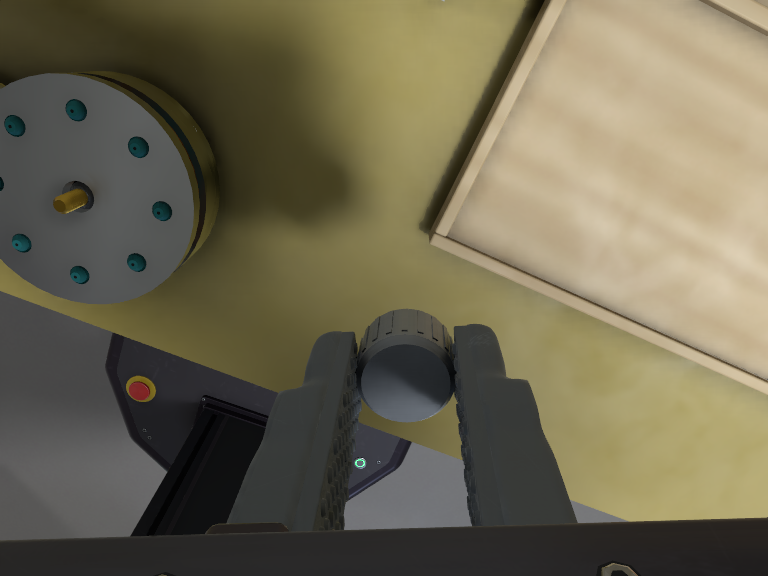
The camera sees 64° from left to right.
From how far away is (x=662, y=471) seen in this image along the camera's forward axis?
0.279m

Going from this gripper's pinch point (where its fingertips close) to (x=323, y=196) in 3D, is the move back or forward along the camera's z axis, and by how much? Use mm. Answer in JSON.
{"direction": "forward", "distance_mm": 77}

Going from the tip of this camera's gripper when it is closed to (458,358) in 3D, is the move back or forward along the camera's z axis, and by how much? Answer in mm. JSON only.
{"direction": "back", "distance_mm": 21}

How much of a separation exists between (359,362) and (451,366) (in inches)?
0.89

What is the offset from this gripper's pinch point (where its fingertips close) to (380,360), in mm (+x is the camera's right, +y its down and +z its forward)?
(-7, -2, -14)

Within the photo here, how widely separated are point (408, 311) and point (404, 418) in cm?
2.8

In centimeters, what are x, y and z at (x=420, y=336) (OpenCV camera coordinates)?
(0.9, 1.2, 14.8)

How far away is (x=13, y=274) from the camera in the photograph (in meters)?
0.257

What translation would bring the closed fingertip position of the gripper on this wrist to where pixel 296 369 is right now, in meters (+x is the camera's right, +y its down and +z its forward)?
(-0.044, 0.016, 0.105)

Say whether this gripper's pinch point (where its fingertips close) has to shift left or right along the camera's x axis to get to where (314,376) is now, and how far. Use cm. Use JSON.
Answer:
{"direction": "left", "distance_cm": 2.2}

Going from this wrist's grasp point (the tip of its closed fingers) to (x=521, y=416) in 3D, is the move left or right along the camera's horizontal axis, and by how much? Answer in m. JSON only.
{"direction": "right", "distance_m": 0.020}

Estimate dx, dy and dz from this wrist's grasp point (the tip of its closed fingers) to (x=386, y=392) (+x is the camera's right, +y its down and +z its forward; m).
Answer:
(-0.005, 0.006, -0.011)

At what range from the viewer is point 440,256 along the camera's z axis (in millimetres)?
246

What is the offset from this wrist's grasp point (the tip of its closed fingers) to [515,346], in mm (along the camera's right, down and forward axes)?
(50, 5, 97)

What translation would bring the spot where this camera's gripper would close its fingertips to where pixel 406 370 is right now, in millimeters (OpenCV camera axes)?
(0, 1, -13)

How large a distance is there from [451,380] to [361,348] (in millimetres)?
25

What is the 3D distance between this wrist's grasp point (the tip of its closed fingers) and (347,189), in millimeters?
97

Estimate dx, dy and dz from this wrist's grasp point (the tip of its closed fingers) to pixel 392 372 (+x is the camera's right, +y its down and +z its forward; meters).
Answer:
(-0.004, 0.001, -0.013)

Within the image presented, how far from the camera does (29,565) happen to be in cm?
7.3

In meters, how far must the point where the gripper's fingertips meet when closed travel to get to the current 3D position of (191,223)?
0.097
